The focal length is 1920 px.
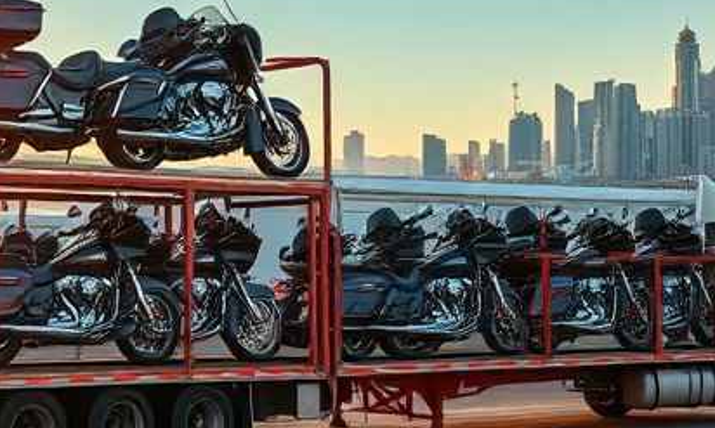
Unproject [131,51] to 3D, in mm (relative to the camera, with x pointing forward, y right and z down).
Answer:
(20192, -2389, -1720)

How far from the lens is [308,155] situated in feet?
69.0

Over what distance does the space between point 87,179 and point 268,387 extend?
333cm

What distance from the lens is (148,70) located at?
64.1 feet

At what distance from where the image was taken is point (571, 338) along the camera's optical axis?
23.5 meters

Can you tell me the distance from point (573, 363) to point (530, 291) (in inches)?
38.5

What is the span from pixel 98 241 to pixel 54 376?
1.86 meters

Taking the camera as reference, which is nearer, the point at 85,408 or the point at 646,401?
the point at 85,408

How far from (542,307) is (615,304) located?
177 centimetres

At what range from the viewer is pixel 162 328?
62.7 ft

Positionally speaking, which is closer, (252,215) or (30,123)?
(30,123)

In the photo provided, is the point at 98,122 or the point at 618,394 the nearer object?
the point at 98,122

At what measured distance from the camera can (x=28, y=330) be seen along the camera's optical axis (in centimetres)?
1788

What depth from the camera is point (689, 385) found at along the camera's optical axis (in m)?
24.7

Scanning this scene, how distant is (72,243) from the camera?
1891 cm

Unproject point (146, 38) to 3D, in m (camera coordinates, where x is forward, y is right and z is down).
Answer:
(20.19, -2.22, -1.85)

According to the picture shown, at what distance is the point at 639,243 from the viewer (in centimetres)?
2492

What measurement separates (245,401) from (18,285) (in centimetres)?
301

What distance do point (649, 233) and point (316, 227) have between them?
242 inches

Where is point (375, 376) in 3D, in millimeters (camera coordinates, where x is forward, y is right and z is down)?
(20737, 194, 1751)

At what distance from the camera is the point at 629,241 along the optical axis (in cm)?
2441
